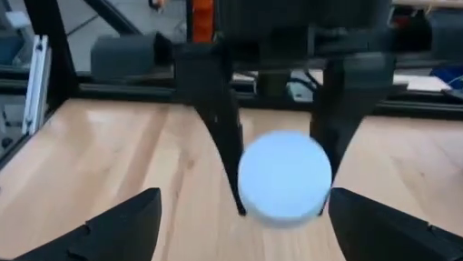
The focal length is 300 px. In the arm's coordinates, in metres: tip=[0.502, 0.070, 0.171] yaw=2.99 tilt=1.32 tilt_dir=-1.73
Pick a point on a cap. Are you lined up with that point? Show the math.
Cap: at (284, 179)
Where the gripper would land if lowered vertically: (244, 198)
Error right in the picture ≈ 0.015 m
Error up in the picture ≈ 0.005 m
Picture right, in the arm's axes = (cos(yaw), sin(yaw)) = (cos(2.99), sin(2.99)) = (-0.989, 0.151)
Picture up, in the arm's axes = (-sin(yaw), cos(yaw)) = (-0.151, -0.989)
Move = error right × picture right + error up × picture up = 0.015 × (-0.989, 0.151) + 0.005 × (-0.151, -0.989) = (-0.016, -0.003) m
New position = tip + move = (0.502, 0.070) + (-0.016, -0.003) = (0.486, 0.067) m
Distance to move = √((-0.016)² + (-0.003)²) = 0.016 m
Lined up (within 0.02 m)? 0.016 < 0.02, so yes
